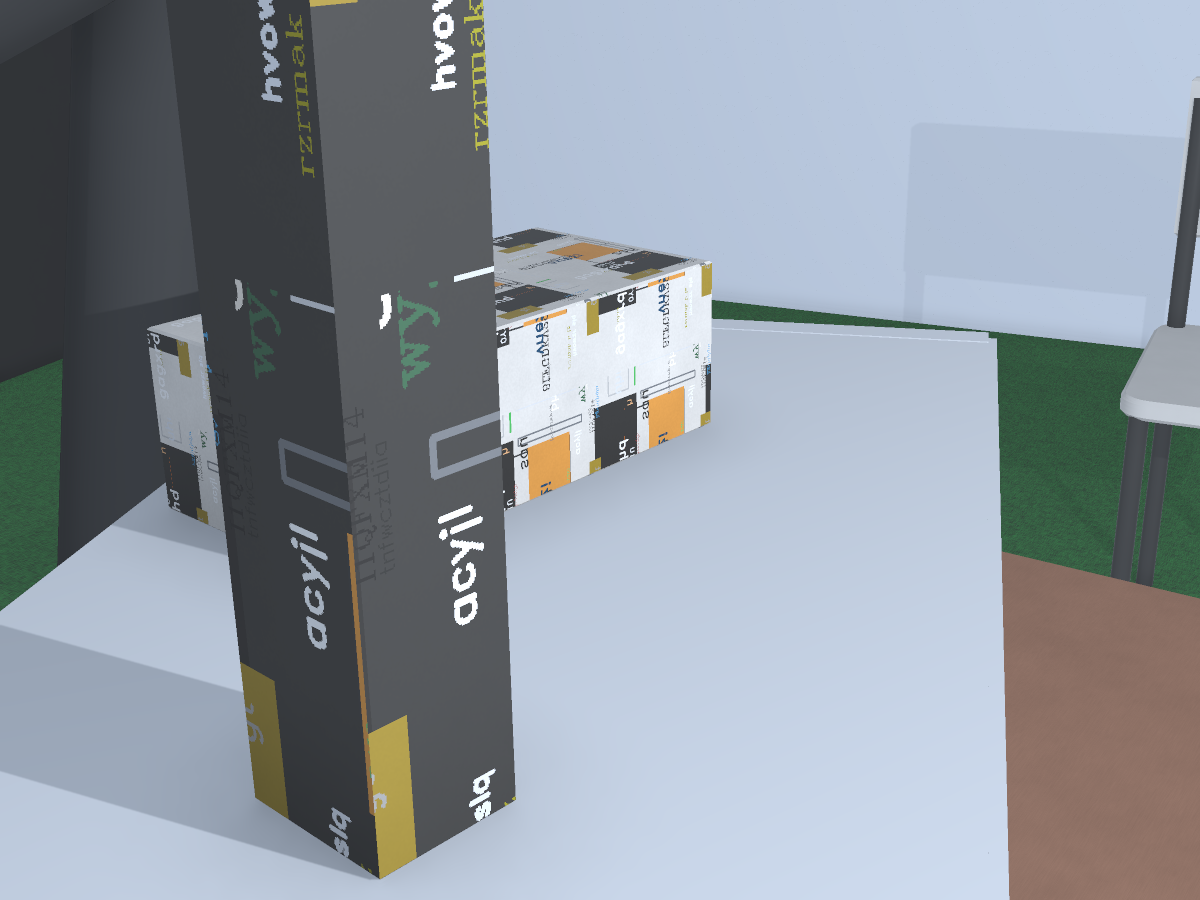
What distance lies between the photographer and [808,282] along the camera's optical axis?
4.226 m

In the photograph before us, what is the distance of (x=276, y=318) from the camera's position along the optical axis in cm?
29.0

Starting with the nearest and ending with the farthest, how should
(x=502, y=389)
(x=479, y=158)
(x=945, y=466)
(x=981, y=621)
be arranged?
(x=479, y=158)
(x=981, y=621)
(x=502, y=389)
(x=945, y=466)

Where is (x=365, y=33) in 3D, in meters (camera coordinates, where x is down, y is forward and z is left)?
(-0.072, 0.267, 0.040)

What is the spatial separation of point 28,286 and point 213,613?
3645mm

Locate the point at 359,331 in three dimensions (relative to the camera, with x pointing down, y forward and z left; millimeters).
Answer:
(-21, 282, 44)

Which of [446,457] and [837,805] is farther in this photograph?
[837,805]

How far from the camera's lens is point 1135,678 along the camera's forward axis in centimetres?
109.4

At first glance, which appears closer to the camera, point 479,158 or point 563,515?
point 479,158

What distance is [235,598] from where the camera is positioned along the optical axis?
330 mm

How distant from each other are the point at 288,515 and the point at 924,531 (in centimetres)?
23.8

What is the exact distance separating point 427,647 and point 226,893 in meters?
0.066

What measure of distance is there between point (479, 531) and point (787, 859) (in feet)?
0.311

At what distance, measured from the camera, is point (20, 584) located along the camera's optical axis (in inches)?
107.23

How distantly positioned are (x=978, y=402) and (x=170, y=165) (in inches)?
13.18

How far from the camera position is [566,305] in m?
0.499

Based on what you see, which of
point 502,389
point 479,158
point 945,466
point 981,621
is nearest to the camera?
point 479,158

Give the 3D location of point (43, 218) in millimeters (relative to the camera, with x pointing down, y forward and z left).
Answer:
(-570, 3824, 1371)

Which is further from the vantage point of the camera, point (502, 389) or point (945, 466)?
point (945, 466)

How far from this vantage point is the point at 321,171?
0.878ft

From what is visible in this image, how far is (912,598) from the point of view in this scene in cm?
43.7

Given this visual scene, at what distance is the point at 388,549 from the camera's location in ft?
0.983

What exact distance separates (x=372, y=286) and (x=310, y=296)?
1.1cm
